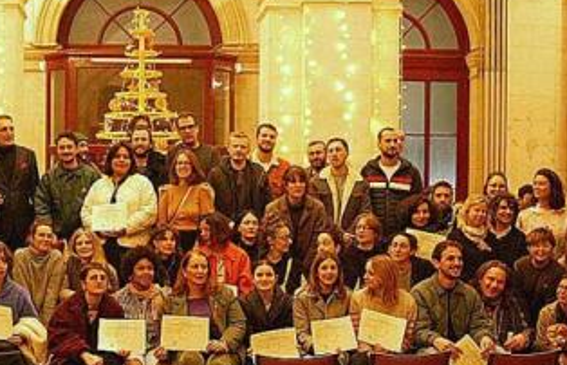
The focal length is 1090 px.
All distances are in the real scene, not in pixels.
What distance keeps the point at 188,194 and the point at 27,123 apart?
6899 millimetres

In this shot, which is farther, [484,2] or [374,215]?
[484,2]

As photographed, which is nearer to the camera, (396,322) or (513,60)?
(396,322)

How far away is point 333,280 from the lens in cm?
715

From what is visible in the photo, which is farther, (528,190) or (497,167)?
(497,167)

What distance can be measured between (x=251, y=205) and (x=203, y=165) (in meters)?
0.68

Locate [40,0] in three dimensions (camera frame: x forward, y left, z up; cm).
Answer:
(1478, 331, 248)

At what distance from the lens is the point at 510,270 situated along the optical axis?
7.92 metres

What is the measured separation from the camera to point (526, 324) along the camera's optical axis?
7426 mm

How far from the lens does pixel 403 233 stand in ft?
26.0

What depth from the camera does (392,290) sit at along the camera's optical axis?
7110 millimetres

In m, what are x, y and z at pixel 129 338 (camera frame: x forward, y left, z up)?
(6.72, 0.96, -0.97)

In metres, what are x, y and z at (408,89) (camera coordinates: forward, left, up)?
(16.18, -1.81, 1.35)

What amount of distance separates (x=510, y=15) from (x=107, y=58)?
17.2 feet

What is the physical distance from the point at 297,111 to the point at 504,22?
4904mm

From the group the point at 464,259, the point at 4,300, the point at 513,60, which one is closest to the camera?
the point at 4,300

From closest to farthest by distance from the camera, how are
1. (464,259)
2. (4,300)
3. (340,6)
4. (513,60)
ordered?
(4,300) → (464,259) → (340,6) → (513,60)

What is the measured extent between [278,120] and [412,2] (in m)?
6.04

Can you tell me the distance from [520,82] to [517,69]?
169 millimetres

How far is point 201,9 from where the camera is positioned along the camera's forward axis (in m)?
15.6

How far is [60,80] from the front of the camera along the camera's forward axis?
1441 centimetres

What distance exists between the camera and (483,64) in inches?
613

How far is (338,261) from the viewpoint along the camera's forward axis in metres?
7.34
